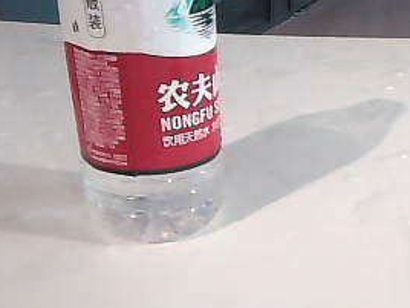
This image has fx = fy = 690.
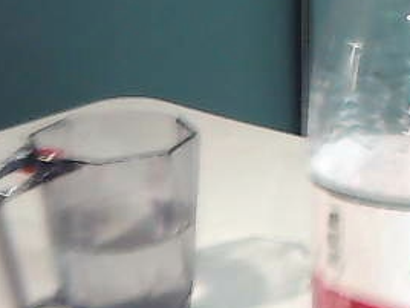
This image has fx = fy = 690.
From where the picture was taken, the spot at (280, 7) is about 198.8 cm away.
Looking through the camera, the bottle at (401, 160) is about 20.5 cm away.
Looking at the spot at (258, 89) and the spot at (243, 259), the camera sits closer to the spot at (243, 259).
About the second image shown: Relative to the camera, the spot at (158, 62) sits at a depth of 178.1 cm.
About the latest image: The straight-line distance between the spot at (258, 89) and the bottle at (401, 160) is 181.7 cm.
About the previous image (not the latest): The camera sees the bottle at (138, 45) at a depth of 28.1 cm.
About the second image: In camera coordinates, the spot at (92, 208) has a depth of 33.5 cm.
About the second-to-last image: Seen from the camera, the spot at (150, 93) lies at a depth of 28.9 cm.
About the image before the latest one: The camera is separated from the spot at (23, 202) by 36.7 cm.
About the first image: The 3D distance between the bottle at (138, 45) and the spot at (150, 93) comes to 2.0 cm.
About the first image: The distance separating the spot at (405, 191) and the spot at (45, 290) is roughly 18.4 cm.
